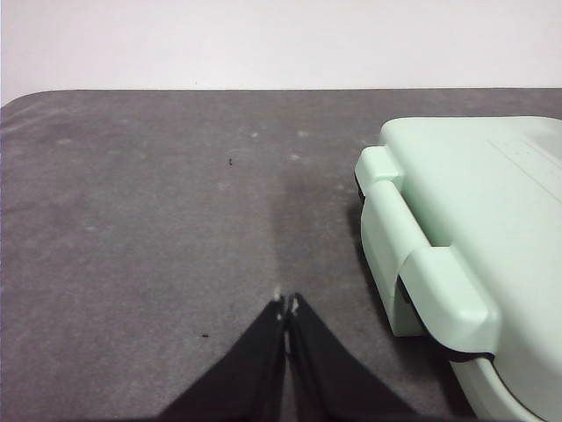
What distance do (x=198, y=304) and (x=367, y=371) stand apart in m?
0.214

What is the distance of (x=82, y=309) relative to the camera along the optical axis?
27.2 cm

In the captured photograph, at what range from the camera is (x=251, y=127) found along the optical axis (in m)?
0.541

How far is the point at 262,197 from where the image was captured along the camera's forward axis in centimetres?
39.3

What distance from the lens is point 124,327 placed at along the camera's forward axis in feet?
0.850

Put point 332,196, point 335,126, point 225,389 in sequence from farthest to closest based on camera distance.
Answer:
1. point 335,126
2. point 332,196
3. point 225,389

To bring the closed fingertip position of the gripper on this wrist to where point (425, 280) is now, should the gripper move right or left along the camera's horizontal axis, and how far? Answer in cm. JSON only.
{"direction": "right", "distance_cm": 6.5}

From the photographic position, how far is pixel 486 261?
7.38 inches

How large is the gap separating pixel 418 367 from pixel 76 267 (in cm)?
25.2

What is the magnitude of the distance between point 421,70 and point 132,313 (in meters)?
0.619

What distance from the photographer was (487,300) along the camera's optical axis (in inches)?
6.85

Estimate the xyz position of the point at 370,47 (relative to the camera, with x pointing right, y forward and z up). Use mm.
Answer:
(136, 658, 270)

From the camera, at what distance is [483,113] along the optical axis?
1.955ft

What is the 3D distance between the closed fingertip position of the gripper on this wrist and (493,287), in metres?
0.104

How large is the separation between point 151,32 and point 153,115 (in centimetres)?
14.6

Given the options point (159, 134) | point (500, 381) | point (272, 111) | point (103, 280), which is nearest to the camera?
point (500, 381)

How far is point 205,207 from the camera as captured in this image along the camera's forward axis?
37.6 centimetres

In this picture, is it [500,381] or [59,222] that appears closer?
[500,381]

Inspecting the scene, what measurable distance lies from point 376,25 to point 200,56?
286 millimetres

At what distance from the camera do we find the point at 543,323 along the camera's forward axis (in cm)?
15.6

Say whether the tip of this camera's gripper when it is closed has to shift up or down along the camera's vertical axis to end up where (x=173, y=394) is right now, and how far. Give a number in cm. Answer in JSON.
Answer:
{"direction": "down", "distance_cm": 7.2}

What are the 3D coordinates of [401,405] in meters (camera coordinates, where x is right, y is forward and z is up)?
(0.019, 0.068, -0.033)

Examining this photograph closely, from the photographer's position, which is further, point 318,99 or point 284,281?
point 318,99

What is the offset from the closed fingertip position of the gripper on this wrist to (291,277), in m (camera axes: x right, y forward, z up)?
(0.002, 0.177, -0.020)

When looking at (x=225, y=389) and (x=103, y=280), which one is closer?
(x=225, y=389)

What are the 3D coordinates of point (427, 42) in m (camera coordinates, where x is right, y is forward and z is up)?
(0.230, 0.662, 0.279)

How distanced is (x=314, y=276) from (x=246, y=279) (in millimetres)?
52
